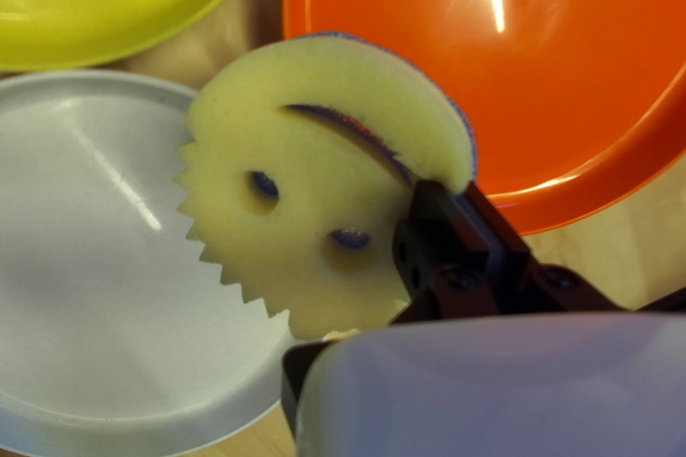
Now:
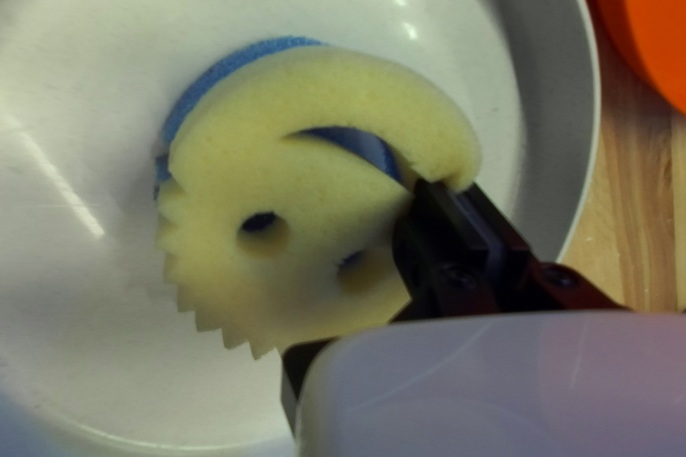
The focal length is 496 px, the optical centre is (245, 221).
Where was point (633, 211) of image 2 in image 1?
hidden
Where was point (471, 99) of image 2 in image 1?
hidden
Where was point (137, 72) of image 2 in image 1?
[11, 190]
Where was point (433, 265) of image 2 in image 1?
on the gripper
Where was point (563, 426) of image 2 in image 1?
on the gripper
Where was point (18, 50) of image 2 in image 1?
out of view
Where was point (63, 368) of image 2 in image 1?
out of view
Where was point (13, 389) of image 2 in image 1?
out of view
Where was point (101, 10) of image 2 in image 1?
out of view
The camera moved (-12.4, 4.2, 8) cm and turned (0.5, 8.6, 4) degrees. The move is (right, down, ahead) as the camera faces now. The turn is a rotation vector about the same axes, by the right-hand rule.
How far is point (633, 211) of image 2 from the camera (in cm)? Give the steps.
Match in image 1: hidden, so can't triangulate
Depth by eye ≈ 25.0 cm
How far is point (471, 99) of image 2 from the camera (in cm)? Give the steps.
Match in image 1: hidden, so can't triangulate
Depth by eye ≈ 19.1 cm
